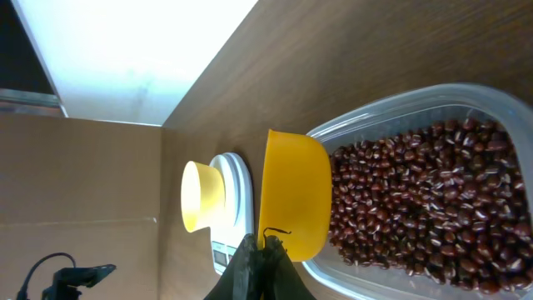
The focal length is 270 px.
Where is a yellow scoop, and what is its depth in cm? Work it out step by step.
Position in the image: (296, 171)
Opposite edges: (262, 193), (330, 200)
Apparent size = sqrt((330 - 262)^2 + (200 - 193)^2) = 68 px
Real size: about 3.0 cm
Distance = focal length * real size / apparent size = 270 * 3.0 / 68 = 11.9 cm
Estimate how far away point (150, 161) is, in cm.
118.9
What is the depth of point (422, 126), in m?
0.171
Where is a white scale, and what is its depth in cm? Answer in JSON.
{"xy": [228, 233], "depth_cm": 45.3}
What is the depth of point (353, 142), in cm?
21.4
